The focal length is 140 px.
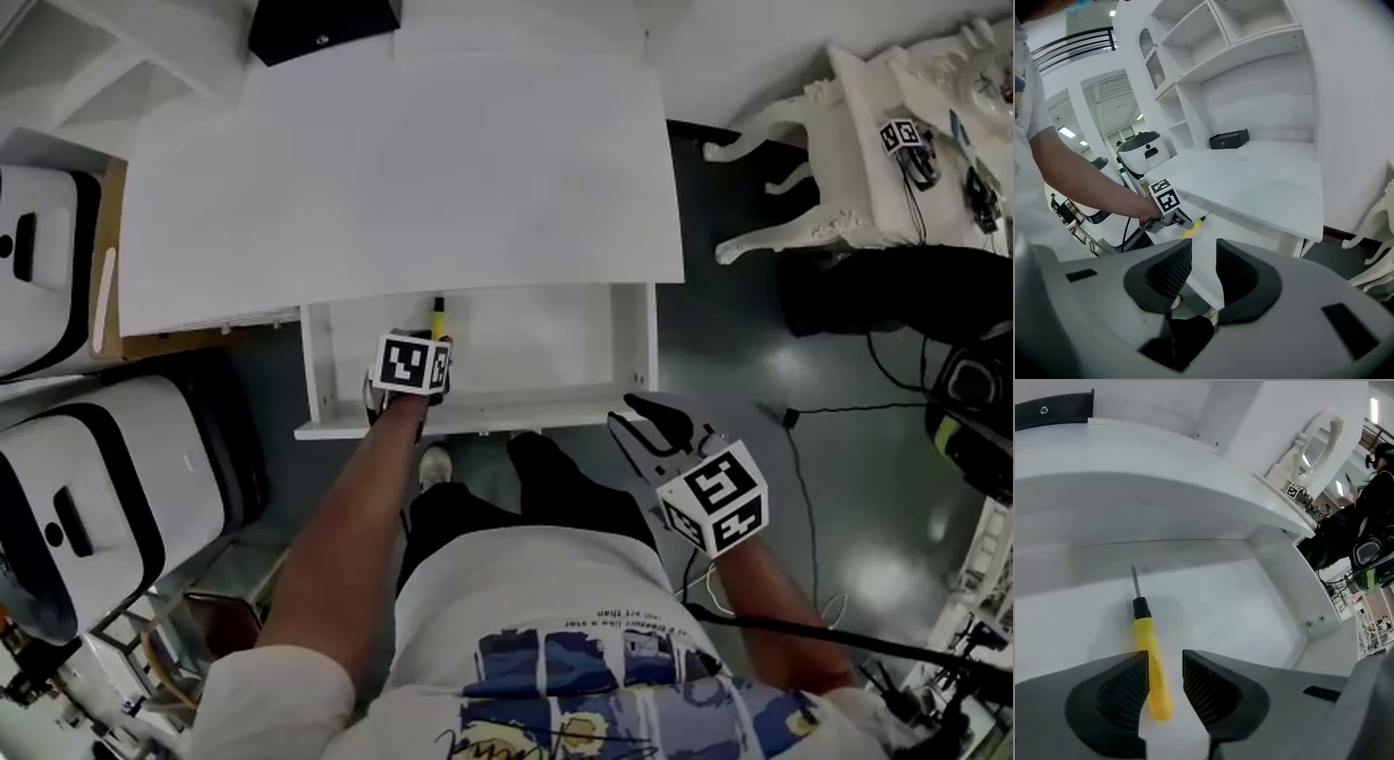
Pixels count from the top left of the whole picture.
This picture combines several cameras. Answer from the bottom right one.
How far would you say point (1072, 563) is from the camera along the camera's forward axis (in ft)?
0.37

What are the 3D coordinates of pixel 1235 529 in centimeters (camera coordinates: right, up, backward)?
(6.5, 8.5, -29.6)

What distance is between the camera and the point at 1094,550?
137mm

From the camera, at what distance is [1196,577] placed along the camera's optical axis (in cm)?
20.1

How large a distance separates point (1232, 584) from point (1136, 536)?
0.17 metres

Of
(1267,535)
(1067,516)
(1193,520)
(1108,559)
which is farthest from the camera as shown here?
(1267,535)

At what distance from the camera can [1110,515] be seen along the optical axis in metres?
0.12

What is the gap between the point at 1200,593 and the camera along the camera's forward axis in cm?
18.8

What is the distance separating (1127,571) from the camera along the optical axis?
0.486 ft

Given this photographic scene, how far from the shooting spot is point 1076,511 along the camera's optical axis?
0.10 meters

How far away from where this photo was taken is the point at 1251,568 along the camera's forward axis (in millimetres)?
297

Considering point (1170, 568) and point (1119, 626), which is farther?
point (1170, 568)

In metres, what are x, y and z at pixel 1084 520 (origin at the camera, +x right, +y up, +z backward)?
(-0.119, 0.056, -0.108)

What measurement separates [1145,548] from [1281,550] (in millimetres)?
300

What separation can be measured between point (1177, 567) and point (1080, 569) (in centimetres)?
12.3

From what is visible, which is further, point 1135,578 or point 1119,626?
point 1135,578

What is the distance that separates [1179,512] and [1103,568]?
12.0 centimetres
